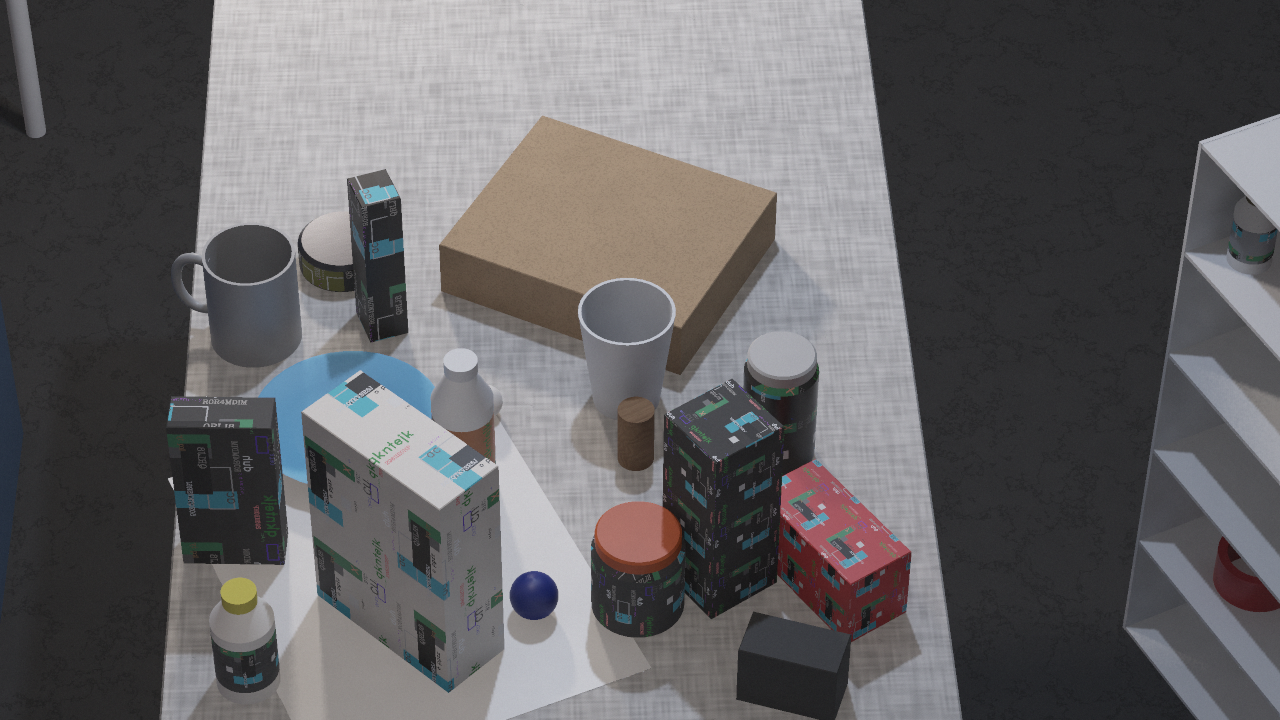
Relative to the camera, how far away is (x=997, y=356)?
4.560m

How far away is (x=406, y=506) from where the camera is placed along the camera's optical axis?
2822 millimetres

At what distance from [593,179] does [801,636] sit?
612mm

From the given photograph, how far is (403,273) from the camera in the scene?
10.526 feet

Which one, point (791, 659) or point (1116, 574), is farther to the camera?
point (1116, 574)

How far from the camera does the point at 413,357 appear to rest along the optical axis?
3.240 meters

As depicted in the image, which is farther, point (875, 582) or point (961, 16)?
point (961, 16)

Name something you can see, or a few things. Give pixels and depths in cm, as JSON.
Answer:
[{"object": "box", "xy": [839, 554], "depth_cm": 295.8}, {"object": "cup", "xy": [626, 340], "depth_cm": 319.8}]

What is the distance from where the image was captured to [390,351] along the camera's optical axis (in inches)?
127.79

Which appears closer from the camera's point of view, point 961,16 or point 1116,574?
point 1116,574

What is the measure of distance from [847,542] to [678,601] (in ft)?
0.508

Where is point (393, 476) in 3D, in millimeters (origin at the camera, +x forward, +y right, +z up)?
(2812, -201, -95)

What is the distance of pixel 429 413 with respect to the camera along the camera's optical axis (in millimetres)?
3162

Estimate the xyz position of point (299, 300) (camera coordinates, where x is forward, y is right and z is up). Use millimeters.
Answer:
(3295, -325, 57)

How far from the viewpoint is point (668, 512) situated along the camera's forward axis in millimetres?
2966

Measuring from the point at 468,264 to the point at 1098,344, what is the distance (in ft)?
5.010

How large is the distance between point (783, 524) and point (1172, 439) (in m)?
1.123

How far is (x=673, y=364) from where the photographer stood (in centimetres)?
321.9
